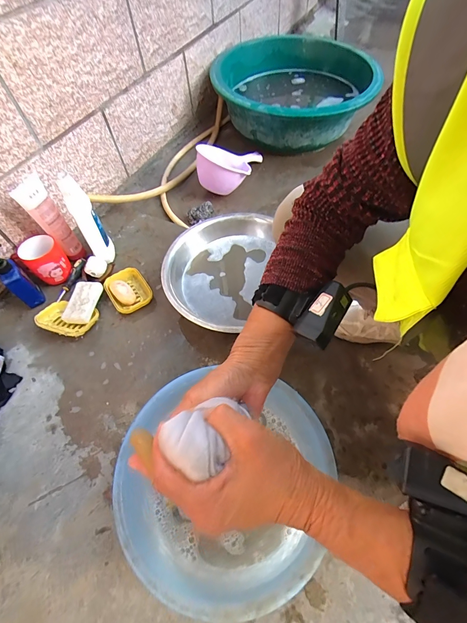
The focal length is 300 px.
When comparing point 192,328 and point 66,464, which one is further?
point 192,328

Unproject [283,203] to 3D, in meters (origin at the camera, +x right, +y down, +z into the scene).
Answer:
(0.075, -0.160, 0.447)

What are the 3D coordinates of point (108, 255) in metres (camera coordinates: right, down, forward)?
(-0.325, -0.145, 0.782)

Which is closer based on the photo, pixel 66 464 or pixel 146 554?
pixel 146 554

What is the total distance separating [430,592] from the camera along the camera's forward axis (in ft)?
0.53

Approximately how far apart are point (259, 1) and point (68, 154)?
3.611 ft

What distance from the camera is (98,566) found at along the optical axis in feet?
1.52

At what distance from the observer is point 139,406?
59.7cm

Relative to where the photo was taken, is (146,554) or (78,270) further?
(78,270)

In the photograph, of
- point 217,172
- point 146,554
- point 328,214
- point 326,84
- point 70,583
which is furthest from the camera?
point 326,84

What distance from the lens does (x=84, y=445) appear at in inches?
22.01

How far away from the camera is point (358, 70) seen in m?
1.04

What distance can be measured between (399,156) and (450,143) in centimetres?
5.0

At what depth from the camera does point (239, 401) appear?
0.30 m

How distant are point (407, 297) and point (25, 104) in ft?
2.70

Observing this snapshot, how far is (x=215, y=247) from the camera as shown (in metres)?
0.77

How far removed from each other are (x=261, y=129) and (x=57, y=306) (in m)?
0.84

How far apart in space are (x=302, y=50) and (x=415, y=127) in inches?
53.99

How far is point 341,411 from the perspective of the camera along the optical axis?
572mm

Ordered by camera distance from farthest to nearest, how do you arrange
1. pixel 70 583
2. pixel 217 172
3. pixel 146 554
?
pixel 217 172
pixel 70 583
pixel 146 554

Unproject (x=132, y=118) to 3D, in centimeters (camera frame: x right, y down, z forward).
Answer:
(-29.6, -56.5, 88.5)

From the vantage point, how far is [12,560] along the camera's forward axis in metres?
0.47

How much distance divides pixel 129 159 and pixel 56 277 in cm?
44.8
